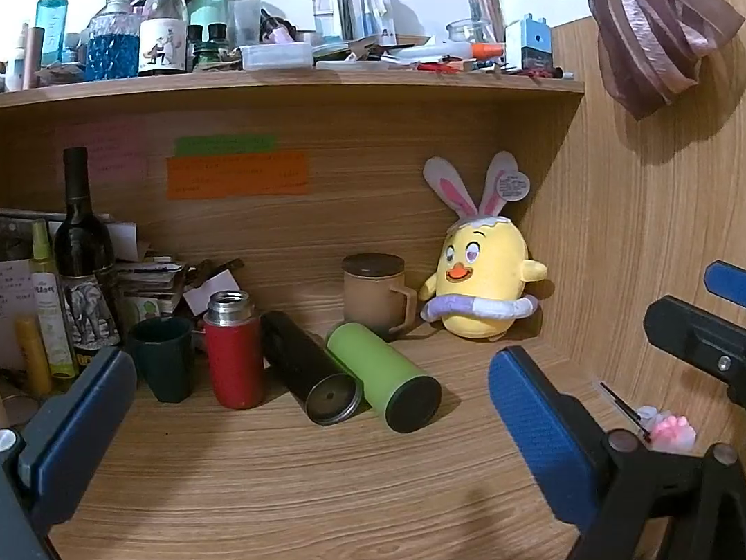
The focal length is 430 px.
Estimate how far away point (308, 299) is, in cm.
66.5
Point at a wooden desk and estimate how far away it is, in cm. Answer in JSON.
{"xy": [286, 516], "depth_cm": 28.8}
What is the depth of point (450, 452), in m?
0.355
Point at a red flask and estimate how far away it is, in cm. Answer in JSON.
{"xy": [232, 348], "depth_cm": 43.0}
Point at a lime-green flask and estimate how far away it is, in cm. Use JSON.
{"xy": [383, 376], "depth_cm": 41.3}
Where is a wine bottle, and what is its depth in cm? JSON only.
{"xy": [84, 260], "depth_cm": 41.3}
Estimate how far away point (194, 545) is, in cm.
24.9
